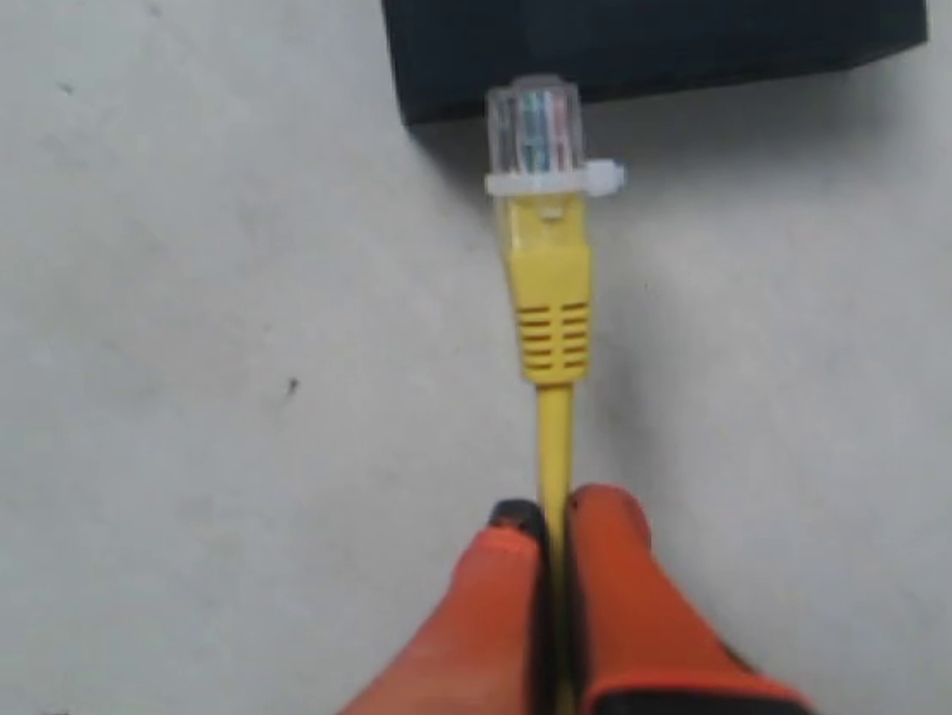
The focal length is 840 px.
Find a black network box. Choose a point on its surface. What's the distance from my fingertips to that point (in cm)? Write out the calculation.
Where the fingertips would meet: at (558, 574), depth ≈ 12.0 cm
Black network box: at (621, 26), depth ≈ 12.2 cm
Forward = object depth - fingertip depth = 12.2 - 12.0 = 0.2 cm
Right of the fingertips ≈ 0.9 cm
Down from the fingertips ≈ -7.8 cm
Distance = √(forward² + right² + down²) = √(0.2² + 0.9² + (-7.8)²) = 7.9 cm
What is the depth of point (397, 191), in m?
0.145
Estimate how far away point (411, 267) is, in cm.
14.7
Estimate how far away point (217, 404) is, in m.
0.145
